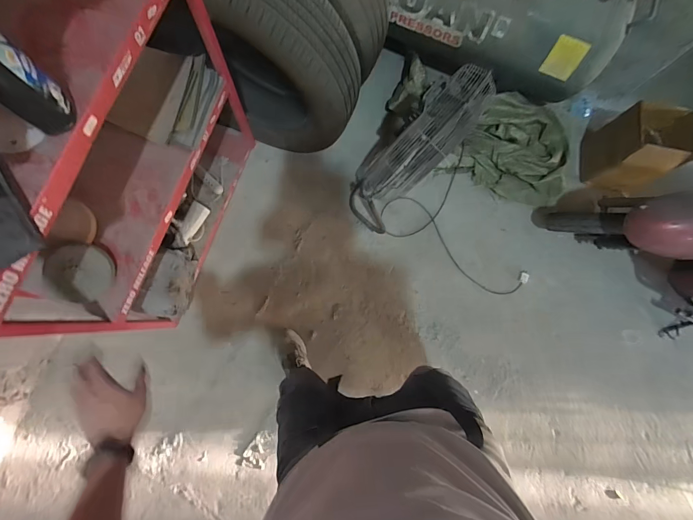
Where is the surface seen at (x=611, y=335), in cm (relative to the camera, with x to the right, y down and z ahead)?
(106.0, 30.3, 143.7)

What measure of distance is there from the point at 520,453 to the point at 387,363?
60.1 centimetres

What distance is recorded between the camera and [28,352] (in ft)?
3.75

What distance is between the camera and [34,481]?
46.33 inches

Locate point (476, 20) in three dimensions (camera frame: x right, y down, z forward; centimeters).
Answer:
(39.6, -72.9, 109.4)

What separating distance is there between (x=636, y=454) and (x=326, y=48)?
1.82 metres

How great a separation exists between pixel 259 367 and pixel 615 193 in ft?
4.94

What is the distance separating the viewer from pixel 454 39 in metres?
1.17

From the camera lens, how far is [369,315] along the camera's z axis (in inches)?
53.60

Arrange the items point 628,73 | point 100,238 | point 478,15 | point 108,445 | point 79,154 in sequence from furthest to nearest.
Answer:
1. point 628,73
2. point 478,15
3. point 100,238
4. point 79,154
5. point 108,445

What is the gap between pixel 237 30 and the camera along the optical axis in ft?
2.73

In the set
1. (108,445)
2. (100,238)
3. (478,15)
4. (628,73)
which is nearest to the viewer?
(108,445)

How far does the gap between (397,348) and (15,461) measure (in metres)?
1.32

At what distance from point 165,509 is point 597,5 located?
6.670 feet

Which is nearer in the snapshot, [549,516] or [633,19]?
[633,19]

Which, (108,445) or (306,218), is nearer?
(108,445)

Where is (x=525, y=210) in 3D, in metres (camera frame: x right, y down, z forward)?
(0.710, -0.195, 1.426)

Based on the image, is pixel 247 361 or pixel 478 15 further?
pixel 247 361

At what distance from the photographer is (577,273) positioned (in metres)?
1.42

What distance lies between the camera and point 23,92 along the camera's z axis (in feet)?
1.69

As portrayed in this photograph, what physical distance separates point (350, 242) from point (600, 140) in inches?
39.51

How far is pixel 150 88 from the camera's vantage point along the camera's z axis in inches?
39.51

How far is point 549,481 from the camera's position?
52.97 inches
